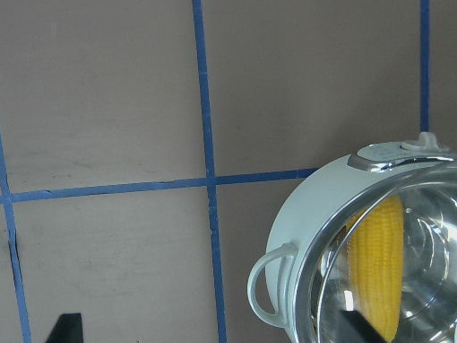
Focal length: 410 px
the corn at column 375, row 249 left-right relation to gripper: right
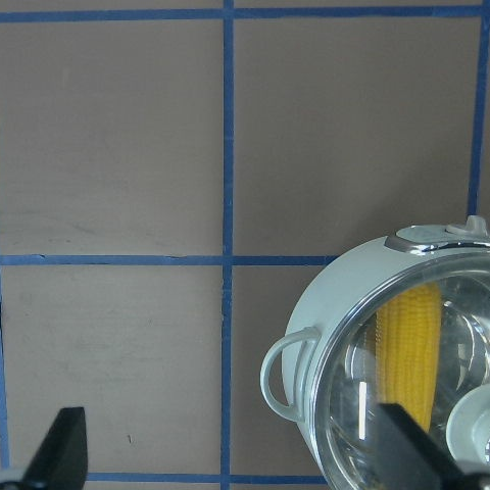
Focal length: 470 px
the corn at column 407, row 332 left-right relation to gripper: right
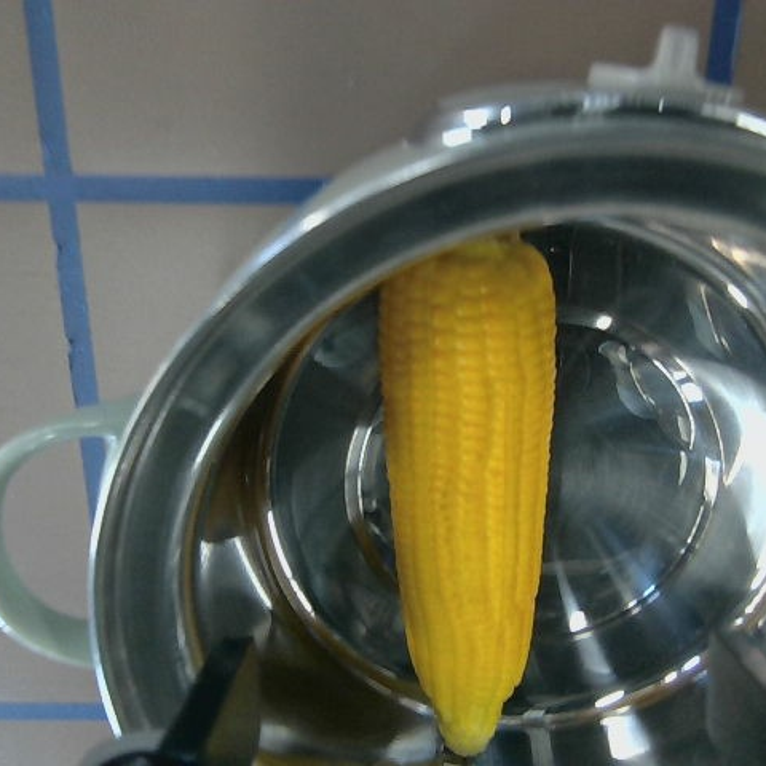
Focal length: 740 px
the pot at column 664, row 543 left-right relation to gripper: right
